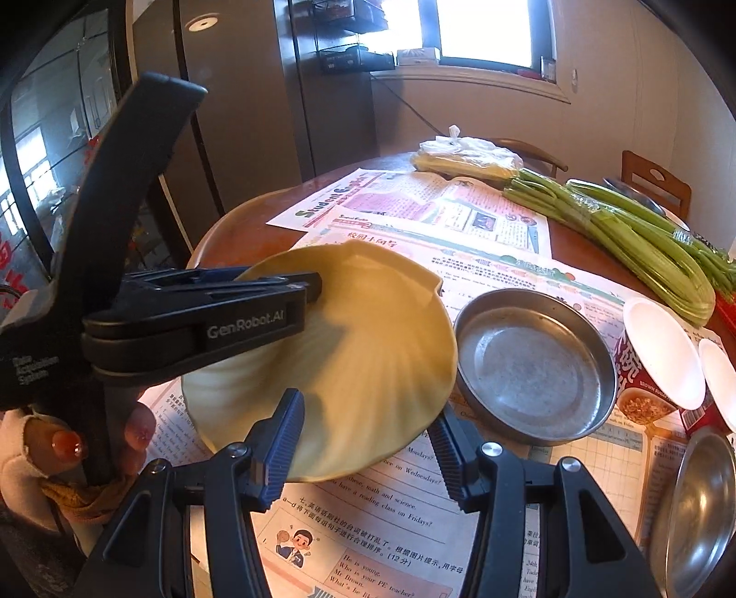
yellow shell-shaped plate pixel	(368, 345)
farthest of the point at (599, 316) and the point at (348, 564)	point at (599, 316)
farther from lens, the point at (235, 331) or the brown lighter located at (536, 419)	Brown lighter not visible
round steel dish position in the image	(534, 368)
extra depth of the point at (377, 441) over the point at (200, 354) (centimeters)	2.9
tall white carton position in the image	Tall white carton not found
